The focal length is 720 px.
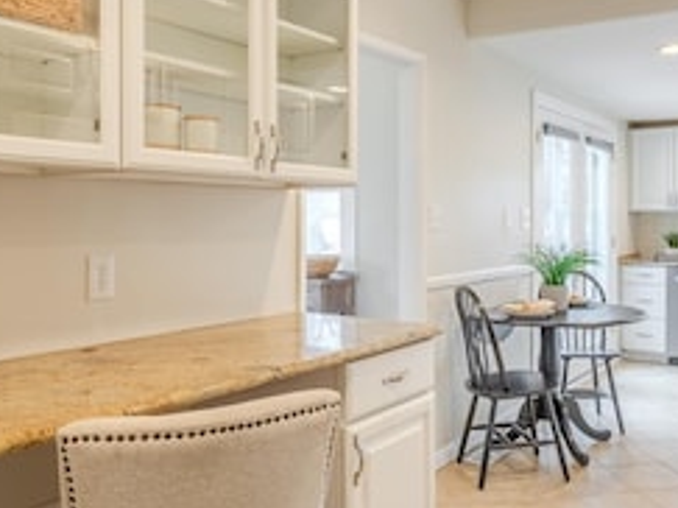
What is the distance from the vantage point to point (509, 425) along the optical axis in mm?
3720

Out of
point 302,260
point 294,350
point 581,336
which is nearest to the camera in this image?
point 294,350

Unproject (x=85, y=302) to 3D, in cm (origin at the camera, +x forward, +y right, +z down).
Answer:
(206, -68, 13)

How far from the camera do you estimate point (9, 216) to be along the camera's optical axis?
1885mm

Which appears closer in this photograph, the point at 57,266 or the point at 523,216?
the point at 57,266

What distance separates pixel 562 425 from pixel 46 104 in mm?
2851

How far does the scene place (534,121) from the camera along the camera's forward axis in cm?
461

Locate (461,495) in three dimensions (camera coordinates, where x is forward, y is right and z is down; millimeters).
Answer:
(3321, 579, 1097)

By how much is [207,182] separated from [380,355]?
2.52 ft

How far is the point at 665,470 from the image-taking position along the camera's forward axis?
3.55 metres

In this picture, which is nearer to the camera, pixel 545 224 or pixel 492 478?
pixel 492 478

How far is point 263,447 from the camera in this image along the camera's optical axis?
1.20 m

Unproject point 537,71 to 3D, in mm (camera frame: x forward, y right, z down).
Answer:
(4590, 1320, -1206)

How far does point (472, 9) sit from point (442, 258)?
53.0 inches

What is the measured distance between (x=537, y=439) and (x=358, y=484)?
6.85ft

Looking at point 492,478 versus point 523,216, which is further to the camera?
point 523,216

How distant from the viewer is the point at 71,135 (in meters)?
1.68

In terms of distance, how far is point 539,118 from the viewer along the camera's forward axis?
15.4 ft

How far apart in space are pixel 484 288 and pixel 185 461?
3115mm

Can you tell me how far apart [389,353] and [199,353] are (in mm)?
522

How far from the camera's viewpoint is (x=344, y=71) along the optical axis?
2.44 metres

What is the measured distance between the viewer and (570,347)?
504cm

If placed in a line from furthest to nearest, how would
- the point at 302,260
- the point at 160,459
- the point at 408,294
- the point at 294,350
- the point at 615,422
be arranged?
the point at 615,422
the point at 408,294
the point at 302,260
the point at 294,350
the point at 160,459
